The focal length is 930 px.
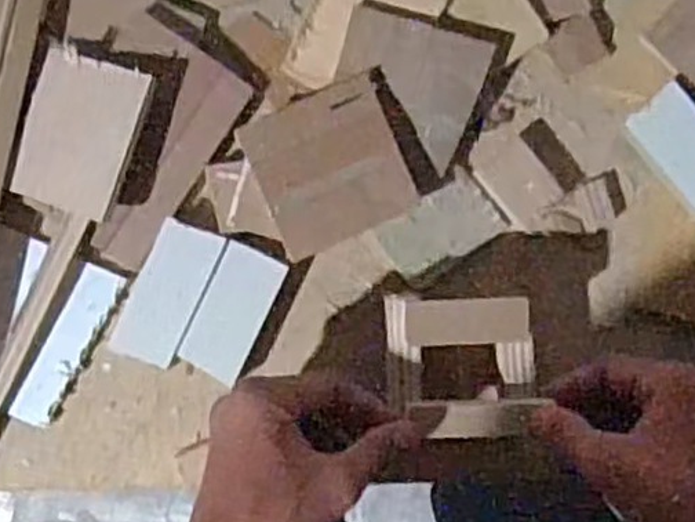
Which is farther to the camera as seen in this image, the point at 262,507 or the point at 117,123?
the point at 117,123

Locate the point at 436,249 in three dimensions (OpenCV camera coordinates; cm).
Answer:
(5.3, -0.7, 55.5)

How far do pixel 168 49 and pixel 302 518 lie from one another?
0.272 m

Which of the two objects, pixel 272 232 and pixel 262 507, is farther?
pixel 272 232

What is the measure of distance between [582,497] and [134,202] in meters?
0.297

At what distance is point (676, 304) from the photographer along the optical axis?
0.549 metres

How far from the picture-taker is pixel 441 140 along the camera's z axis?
544 millimetres

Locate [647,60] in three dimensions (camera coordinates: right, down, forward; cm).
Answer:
(17.6, -11.8, 55.0)

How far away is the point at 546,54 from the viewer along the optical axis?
1.806 ft

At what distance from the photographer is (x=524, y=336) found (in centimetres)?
51.0

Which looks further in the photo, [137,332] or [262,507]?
[137,332]

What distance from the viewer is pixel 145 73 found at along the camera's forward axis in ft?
1.710

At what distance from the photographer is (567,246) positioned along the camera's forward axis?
0.559m

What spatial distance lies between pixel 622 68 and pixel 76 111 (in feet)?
1.046

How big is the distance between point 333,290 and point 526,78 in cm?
17.0

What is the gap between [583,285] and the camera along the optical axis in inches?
22.09

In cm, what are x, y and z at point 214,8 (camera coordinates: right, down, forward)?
(-7.9, -15.0, 55.6)

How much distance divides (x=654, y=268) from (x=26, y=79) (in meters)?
0.382

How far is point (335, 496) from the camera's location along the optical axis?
0.457 metres

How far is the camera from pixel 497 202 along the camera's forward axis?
0.556m

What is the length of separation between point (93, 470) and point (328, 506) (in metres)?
0.175
